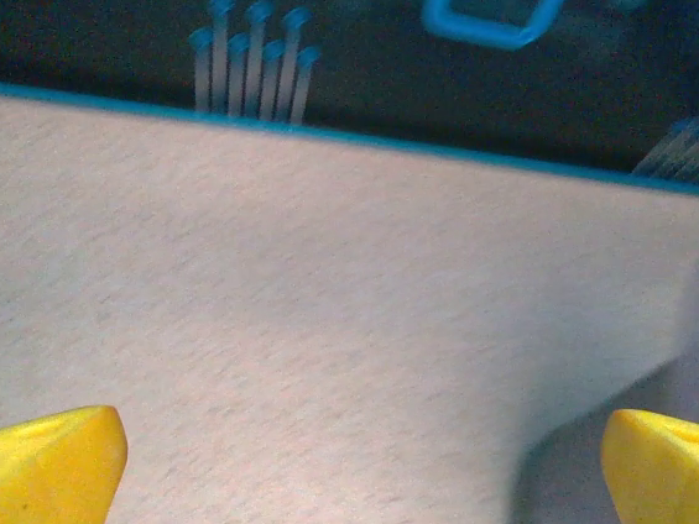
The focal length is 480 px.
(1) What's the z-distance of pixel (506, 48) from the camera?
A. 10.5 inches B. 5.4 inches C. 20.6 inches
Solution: C.
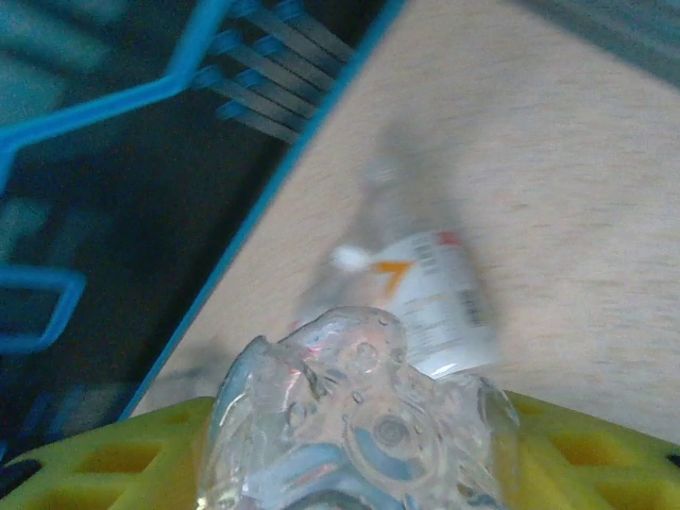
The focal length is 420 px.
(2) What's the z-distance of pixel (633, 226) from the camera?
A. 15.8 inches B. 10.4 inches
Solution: B.
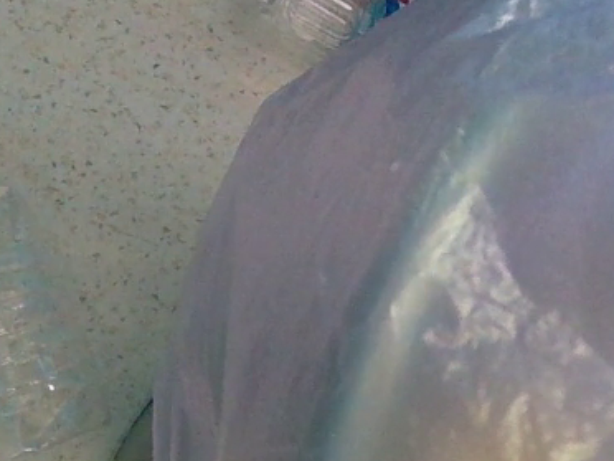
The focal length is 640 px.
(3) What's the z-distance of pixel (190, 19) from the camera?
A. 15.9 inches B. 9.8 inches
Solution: A.
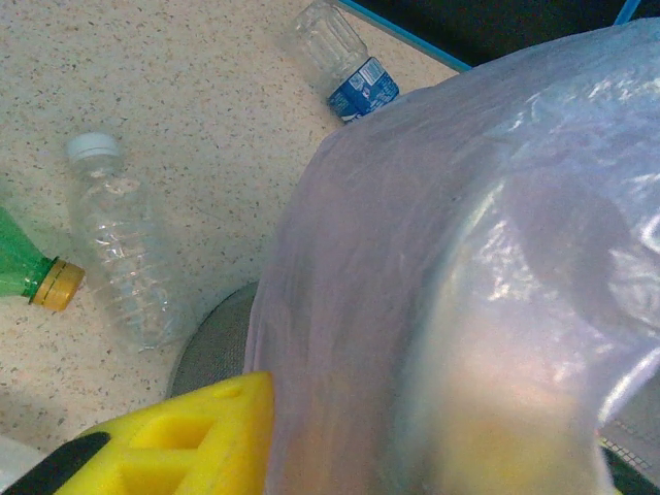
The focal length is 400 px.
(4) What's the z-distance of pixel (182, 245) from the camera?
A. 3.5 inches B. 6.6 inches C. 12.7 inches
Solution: C.
